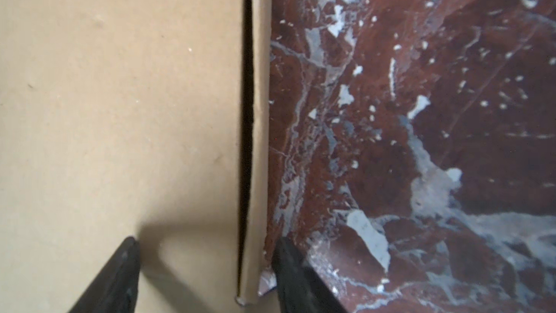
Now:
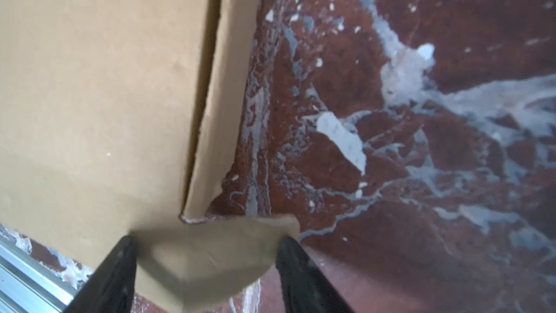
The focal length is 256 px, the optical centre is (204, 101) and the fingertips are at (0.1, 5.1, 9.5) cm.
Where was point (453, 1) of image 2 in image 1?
[483, 136]
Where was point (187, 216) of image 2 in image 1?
[242, 298]
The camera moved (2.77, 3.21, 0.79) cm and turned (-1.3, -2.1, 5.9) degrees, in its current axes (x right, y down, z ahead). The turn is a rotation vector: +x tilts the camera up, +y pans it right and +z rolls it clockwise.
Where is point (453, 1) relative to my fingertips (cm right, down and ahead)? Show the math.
Same point in image 1: (483, 136)
Lens distortion: small, but non-square pixels can throw off triangulation
Depth ≈ 9.1 cm
Right of the camera ≈ 8.9 cm
Down from the camera ≈ -3.3 cm
From the fingertips = (right, down, depth) - fingertips = (8.9, -3.3, 9.1) - (0.1, 5.1, 9.5) = (8.8, -8.4, -0.4) cm
If I closed now, would that point be between the fingertips? no
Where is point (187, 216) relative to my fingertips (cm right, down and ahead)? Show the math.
Same point in image 1: (242, 298)
Lens distortion: small, but non-square pixels can throw off triangulation
Depth ≈ 8.7 cm
Right of the camera ≈ -0.6 cm
Down from the camera ≈ 3.6 cm
From the fingertips = (right, down, depth) - fingertips = (-0.6, 3.6, 8.7) - (0.1, 5.1, 9.5) = (-0.7, -1.5, -0.8) cm
If I closed now, would that point be between the fingertips? maybe
